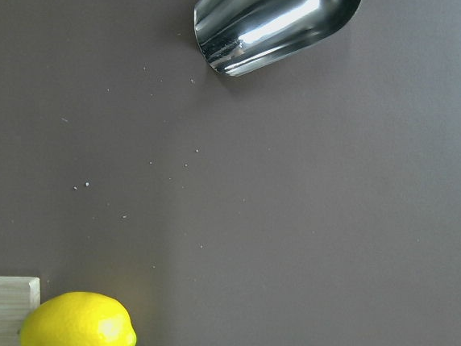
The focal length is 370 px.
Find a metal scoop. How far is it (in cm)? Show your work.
Location: (276, 13)
Edges: (193, 20), (349, 20)
Size in pixels = 349 − 193 = 156 px
Physical size ≈ 13.1 cm
Distance from the camera = focal length × physical size / size in pixels = 370 × 13.1 / 156 = 31.1 cm
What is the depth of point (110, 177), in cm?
33.9
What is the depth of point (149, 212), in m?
0.34
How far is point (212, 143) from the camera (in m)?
0.34
